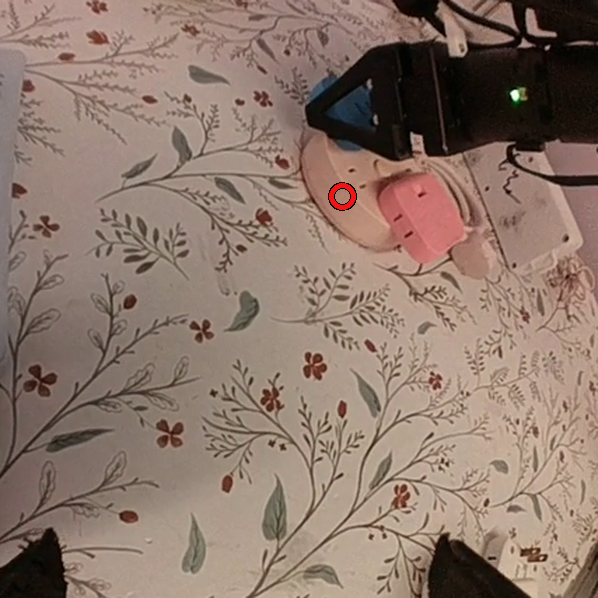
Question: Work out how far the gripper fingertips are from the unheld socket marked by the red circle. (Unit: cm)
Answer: 25.3 cm.

